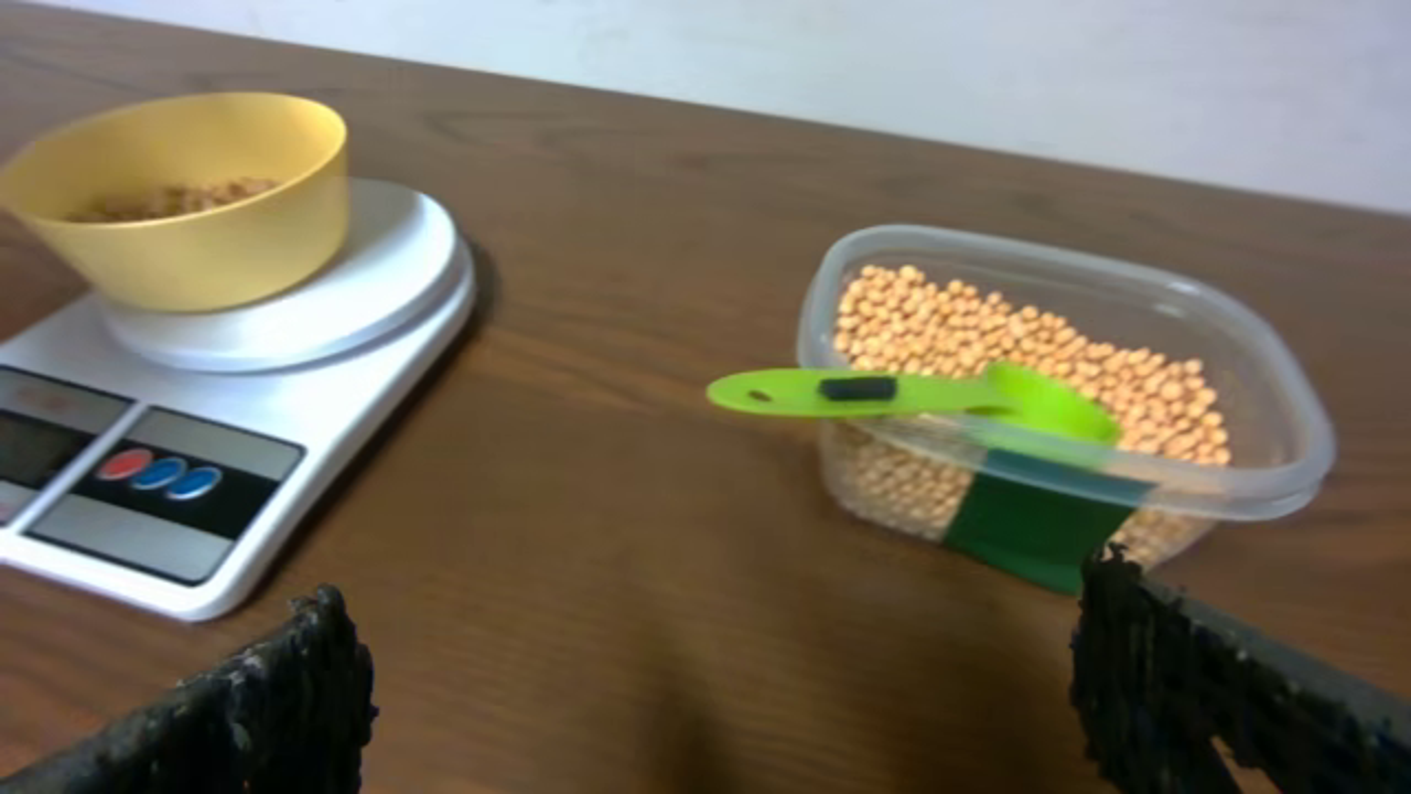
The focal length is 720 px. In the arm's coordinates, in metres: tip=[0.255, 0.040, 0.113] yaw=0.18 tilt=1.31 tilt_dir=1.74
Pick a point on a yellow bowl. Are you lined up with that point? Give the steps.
Yellow bowl: at (208, 261)
Going straight down, the gripper lands: below the image
Error right in the image ≈ -0.173 m
Error up in the image ≈ 0.171 m
Image right, in the arm's axes = (cos(yaw), sin(yaw)) = (cos(0.18), sin(0.18)) = (0.984, 0.179)
Image up, in the arm's axes = (-sin(yaw), cos(yaw)) = (-0.179, 0.984)
Move = error right * image right + error up * image up = -0.173 * (0.984, 0.179) + 0.171 * (-0.179, 0.984) = (-0.201, 0.137) m
New position = tip + move = (0.255, 0.040) + (-0.201, 0.137) = (0.054, 0.177) m
Distance to move = sqrt((-0.201)^2 + 0.137^2) = 0.243 m
Lined up (within 0.02 m)? 0.243 >= 0.02, so no
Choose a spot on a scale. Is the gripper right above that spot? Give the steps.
Scale: at (188, 420)
Going straight down, the gripper lands: below the image
Error right in the image ≈ -0.180 m
Error up in the image ≈ 0.139 m
Image right, in the arm's axes = (cos(yaw), sin(yaw)) = (cos(0.18), sin(0.18)) = (0.984, 0.179)
Image up, in the arm's axes = (-sin(yaw), cos(yaw)) = (-0.179, 0.984)
Move = error right * image right + error up * image up = -0.180 * (0.984, 0.179) + 0.139 * (-0.179, 0.984) = (-0.202, 0.105) m
New position = tip + move = (0.255, 0.040) + (-0.202, 0.105) = (0.053, 0.145) m
Distance to move = sqrt((-0.202)^2 + 0.105^2) = 0.228 m
Lined up (within 0.02 m)? 0.228 >= 0.02, so no
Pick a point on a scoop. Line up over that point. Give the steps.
Scoop: at (1010, 395)
Going straight down, the gripper lands: below the image
Error right in the image ≈ 0.101 m
Error up in the image ≈ 0.123 m
Image right, in the arm's axes = (cos(yaw), sin(yaw)) = (cos(0.18), sin(0.18)) = (0.984, 0.179)
Image up, in the arm's axes = (-sin(yaw), cos(yaw)) = (-0.179, 0.984)
Move = error right * image right + error up * image up = 0.101 * (0.984, 0.179) + 0.123 * (-0.179, 0.984) = (0.077, 0.139) m
New position = tip + move = (0.255, 0.040) + (0.077, 0.139) = (0.332, 0.179) m
Distance to move = sqrt(0.077^2 + 0.139^2) = 0.159 m
Lined up to begin with (within 0.02 m)? 0.159 >= 0.02, so no
